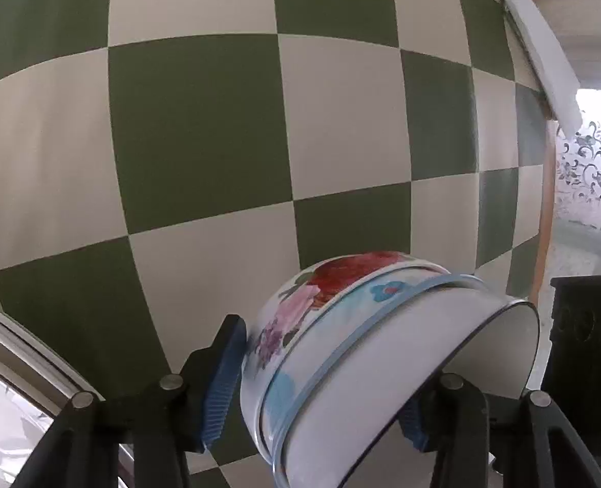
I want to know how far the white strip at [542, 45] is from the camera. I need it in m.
It's roughly 0.195 metres from the lens.

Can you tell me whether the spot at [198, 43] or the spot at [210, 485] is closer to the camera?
The closer one is the spot at [198, 43].

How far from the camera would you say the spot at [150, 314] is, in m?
0.125 metres.

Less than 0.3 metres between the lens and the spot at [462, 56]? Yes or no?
yes

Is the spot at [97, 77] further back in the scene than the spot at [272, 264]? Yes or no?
no

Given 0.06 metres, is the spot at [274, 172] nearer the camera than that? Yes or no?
no

